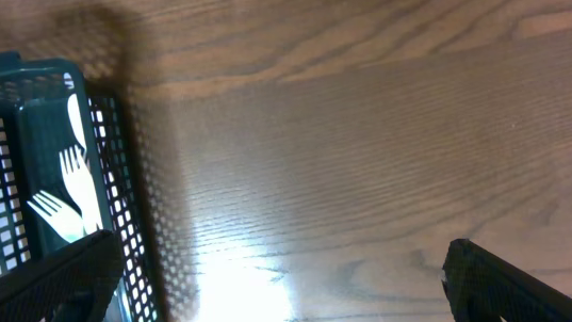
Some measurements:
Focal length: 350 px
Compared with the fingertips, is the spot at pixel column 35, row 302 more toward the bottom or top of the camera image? bottom
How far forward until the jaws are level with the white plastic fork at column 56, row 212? 0.184 m
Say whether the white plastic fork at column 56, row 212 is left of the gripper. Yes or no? yes
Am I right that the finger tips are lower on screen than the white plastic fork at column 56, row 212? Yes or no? yes
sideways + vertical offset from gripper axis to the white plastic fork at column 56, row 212 left by 0.207 m / down by 0.125 m
